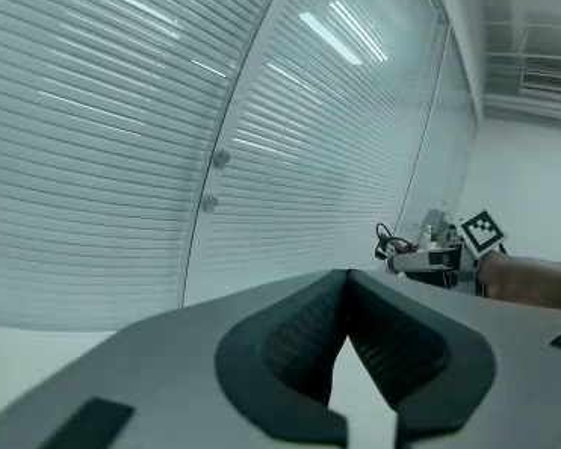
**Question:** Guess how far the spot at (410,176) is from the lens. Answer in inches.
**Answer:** 52.9 inches

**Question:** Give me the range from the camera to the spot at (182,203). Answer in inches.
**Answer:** 21.5 inches

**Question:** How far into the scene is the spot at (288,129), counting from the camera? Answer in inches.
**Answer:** 24.9 inches

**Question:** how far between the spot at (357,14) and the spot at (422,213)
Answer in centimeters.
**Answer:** 175.5 centimeters

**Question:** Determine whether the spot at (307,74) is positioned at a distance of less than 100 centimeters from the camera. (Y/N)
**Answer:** Y

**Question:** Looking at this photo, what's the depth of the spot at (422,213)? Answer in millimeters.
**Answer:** 1802 millimeters

